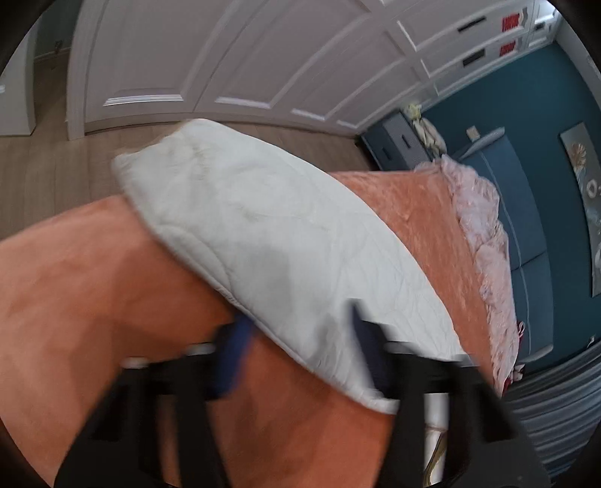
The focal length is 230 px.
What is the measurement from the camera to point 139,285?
0.089 metres

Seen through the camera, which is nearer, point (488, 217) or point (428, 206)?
point (428, 206)

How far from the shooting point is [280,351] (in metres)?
0.123

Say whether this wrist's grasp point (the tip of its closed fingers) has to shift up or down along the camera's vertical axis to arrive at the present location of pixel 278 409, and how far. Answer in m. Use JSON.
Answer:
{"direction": "down", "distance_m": 0.059}

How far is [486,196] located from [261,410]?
4.737 ft

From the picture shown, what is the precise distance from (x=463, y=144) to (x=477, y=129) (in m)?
0.182

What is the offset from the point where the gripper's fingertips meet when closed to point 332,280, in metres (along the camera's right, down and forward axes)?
(0.021, -0.011, 0.015)

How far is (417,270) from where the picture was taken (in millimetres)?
232

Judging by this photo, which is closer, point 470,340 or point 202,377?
point 202,377

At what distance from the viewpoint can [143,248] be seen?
0.096m

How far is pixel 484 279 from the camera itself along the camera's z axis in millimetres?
912

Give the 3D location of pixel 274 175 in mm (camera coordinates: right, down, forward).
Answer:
(-18, -47, 153)

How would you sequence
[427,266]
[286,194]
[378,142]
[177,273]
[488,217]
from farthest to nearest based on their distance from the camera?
[378,142], [488,217], [427,266], [286,194], [177,273]

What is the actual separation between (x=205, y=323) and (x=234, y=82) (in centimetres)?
79.7

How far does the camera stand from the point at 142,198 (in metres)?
0.101

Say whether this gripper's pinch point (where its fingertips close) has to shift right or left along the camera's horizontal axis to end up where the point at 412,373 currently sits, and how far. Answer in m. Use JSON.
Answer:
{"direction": "right", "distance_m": 0.036}

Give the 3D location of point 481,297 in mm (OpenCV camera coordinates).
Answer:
(937, 275, 899)

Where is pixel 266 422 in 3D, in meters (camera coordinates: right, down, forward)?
(-0.019, 0.098, 0.099)

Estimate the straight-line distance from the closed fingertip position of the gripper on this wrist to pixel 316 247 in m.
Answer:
0.038

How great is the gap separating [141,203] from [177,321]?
0.064 metres

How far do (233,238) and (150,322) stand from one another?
61mm

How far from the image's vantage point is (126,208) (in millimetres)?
96

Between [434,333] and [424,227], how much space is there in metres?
0.253

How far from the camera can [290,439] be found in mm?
102

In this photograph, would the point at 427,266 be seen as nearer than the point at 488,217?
Yes

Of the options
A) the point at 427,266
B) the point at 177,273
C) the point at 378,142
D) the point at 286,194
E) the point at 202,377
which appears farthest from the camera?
the point at 378,142

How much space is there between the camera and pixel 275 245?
0.130m
